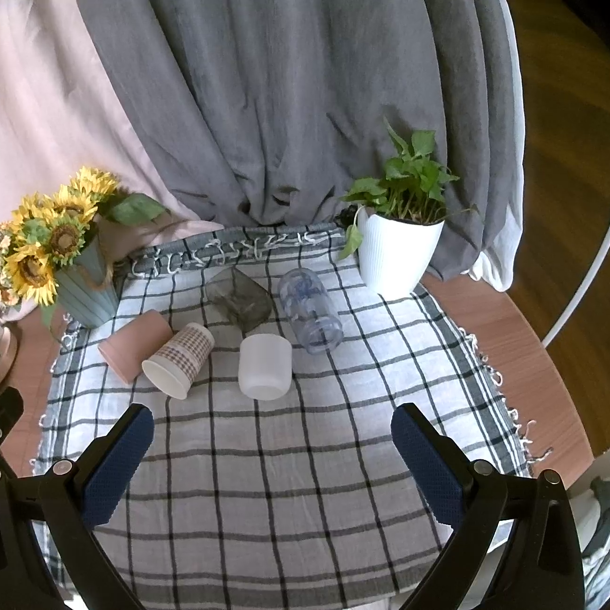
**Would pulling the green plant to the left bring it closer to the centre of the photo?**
yes

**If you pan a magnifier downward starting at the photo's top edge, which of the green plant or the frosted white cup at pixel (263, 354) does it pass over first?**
the green plant

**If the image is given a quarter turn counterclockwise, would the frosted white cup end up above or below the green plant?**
below

